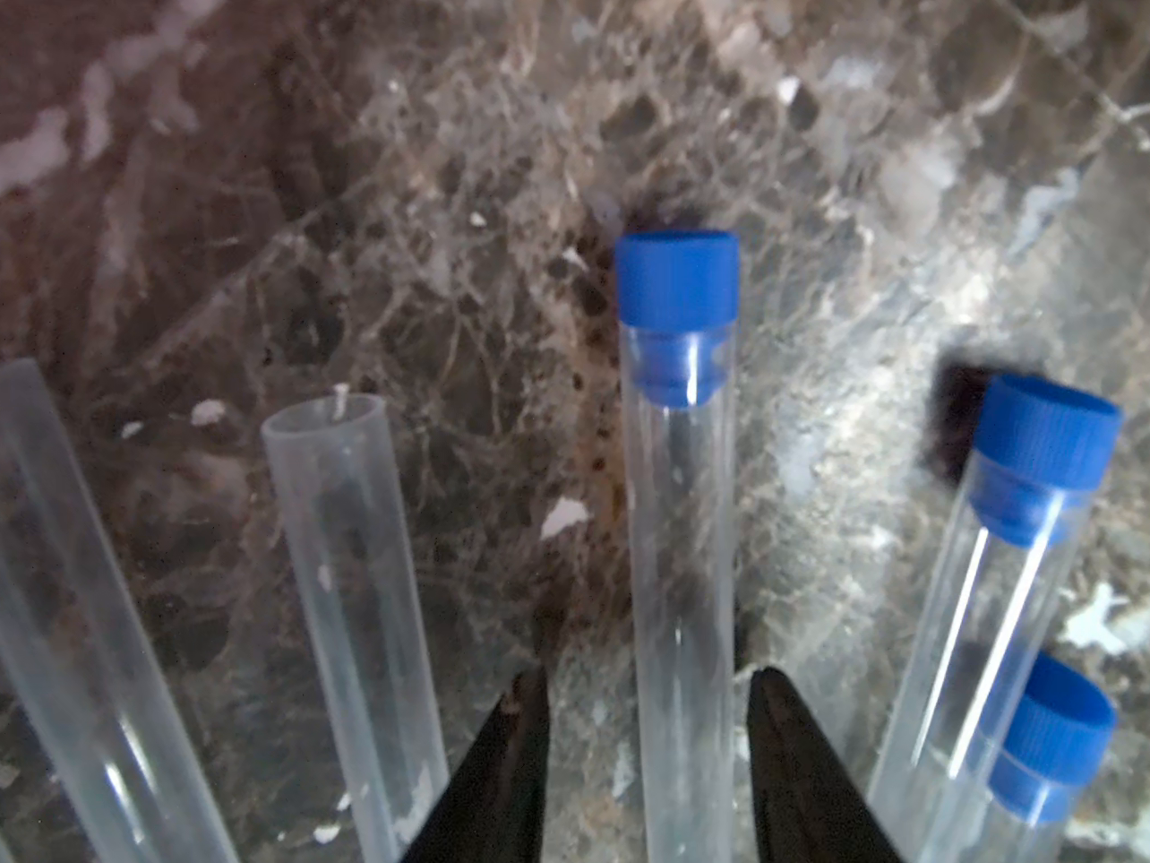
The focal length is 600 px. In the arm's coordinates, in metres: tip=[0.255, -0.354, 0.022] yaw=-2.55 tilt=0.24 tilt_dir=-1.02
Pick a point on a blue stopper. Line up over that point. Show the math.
Blue stopper: pixel (677, 278)
Going straight down, the gripper lands at: (642, 683)
Gap right in the picture ≈ 0.004 m
Gap up in the picture ≈ 0.063 m
Picture right, in the arm's axes = (cos(yaw), sin(yaw)) = (cos(-2.55), sin(-2.55)) = (-0.830, -0.558)
Picture up, in the arm's axes = (-sin(yaw), cos(yaw)) = (0.558, -0.830)
Move = gap right * picture right + gap up * picture up = 0.004 * (-0.830, -0.558) + 0.063 * (0.558, -0.830) = (0.032, -0.055) m
New position = tip + move = (0.255, -0.354) + (0.032, -0.055) = (0.287, -0.409) m
Distance to move = sqrt(0.032^2 + (-0.055)^2) = 0.064 m
Lined up to begin with (within 0.02 m)? 0.064 >= 0.02, so no
